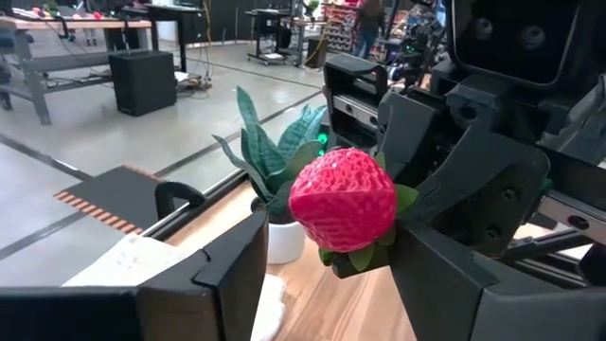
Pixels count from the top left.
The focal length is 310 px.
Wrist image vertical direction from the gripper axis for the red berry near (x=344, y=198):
up
